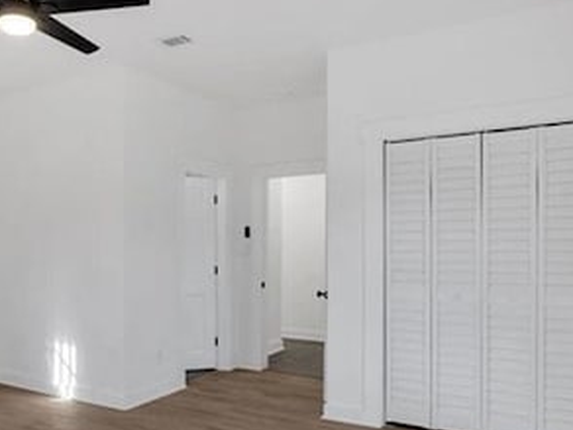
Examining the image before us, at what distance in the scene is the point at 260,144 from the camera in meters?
6.55

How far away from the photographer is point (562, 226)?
420 centimetres

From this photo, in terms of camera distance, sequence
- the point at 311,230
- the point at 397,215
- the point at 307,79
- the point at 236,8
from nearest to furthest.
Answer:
1. the point at 236,8
2. the point at 397,215
3. the point at 307,79
4. the point at 311,230

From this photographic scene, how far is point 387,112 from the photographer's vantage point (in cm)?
464

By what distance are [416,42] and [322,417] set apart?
2853 mm

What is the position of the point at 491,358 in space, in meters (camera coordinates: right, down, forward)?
(1.32, 0.98, 4.30)

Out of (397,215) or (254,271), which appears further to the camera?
(254,271)

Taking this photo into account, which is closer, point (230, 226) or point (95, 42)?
point (95, 42)

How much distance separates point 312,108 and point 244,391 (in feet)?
9.56

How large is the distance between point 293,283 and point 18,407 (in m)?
5.30

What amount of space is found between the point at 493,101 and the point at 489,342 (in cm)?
160

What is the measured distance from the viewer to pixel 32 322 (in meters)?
5.15

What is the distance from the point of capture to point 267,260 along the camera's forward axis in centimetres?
691

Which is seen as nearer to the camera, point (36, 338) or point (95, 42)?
point (95, 42)

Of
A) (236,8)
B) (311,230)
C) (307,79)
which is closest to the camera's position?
(236,8)

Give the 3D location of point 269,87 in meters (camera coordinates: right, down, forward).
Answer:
(-0.20, -1.20, 5.85)

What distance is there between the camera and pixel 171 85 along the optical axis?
551cm

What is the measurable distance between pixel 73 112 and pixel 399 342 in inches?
130

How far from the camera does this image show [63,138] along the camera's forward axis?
508 cm

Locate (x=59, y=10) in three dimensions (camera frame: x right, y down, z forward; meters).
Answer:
(-1.10, -0.99, 2.79)

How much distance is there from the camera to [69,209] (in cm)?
501

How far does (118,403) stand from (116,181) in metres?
1.86

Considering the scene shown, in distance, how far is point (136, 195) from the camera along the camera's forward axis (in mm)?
4954
